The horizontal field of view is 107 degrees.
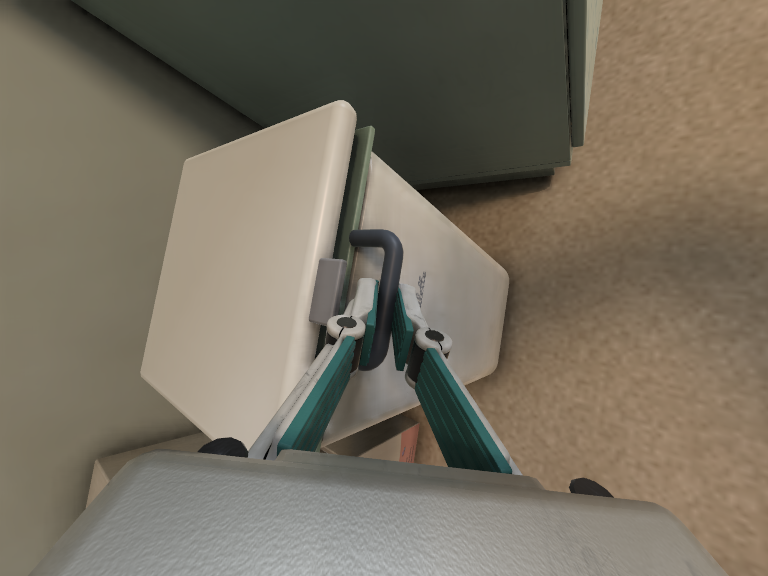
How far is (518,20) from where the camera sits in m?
0.284

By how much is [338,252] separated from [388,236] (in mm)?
44

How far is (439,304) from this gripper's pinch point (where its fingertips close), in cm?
16.5

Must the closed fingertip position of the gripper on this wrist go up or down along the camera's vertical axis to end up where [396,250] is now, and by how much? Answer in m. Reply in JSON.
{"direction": "up", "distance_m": 0.036}

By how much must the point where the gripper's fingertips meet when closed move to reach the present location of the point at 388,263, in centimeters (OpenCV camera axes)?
(0.2, -2.8, -0.1)

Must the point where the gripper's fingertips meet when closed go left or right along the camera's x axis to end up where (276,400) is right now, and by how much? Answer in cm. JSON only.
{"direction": "left", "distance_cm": 6.5}

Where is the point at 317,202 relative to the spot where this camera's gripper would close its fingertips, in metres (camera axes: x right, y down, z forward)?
(-0.042, -0.066, 0.004)

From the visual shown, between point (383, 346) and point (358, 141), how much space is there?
147 mm

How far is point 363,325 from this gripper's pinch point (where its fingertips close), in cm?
4.8

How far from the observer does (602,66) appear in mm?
569

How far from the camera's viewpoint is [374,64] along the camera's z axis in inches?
14.38

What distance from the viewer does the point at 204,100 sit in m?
0.482

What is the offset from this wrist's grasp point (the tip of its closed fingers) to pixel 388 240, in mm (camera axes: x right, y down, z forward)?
(2, -42, 2)

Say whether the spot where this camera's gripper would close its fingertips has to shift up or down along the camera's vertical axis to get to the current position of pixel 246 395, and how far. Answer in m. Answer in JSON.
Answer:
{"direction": "down", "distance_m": 0.059}

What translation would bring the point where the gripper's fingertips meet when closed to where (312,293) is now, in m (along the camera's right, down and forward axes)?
(-0.044, -0.010, 0.001)

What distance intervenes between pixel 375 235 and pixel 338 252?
1.37 inches

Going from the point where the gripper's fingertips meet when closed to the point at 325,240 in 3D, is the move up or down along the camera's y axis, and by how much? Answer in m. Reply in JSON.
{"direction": "up", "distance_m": 0.043}

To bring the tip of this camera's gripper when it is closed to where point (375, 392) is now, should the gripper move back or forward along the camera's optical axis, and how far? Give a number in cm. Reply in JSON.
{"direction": "forward", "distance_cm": 6.5}

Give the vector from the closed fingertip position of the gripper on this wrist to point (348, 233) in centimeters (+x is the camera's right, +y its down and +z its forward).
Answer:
(-2.5, -5.1, 2.6)

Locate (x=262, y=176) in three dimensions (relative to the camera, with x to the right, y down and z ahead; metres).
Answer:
(-0.093, -0.085, 0.216)
